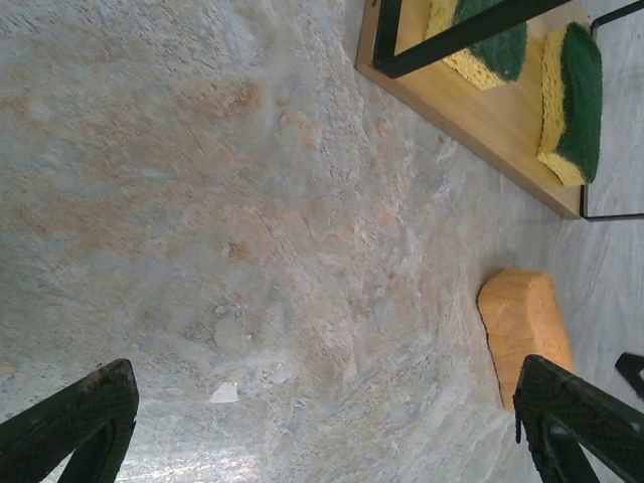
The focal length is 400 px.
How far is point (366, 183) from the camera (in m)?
0.202
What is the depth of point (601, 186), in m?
0.441
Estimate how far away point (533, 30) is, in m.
0.304
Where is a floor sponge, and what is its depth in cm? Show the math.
Position in the image: (571, 83)
Opposite edges: (566, 185), (576, 23)
Size in the image = √((576 - 566)² + (185 - 23)²) = 162 px
True size ≈ 12.5 cm
Distance from the camera = focal length × true size / size in the image = 400 × 12.5 / 162 = 30.9 cm
